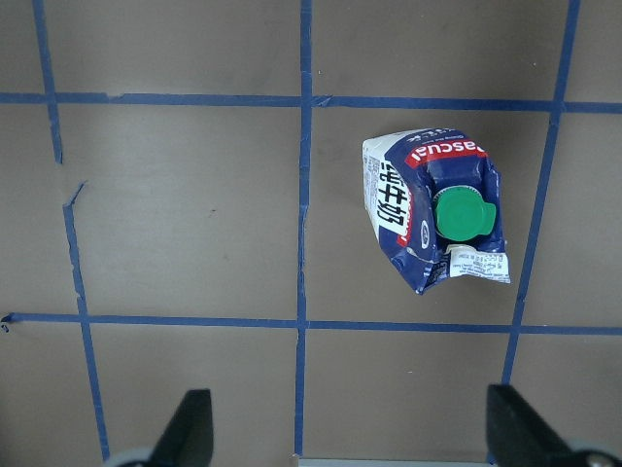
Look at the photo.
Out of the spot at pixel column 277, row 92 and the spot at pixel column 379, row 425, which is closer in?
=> I'd say the spot at pixel column 277, row 92.
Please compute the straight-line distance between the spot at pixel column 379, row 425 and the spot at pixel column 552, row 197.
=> Roughly 0.327 m.
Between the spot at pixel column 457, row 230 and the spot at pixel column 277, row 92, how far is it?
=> Around 0.237 m, point to point.
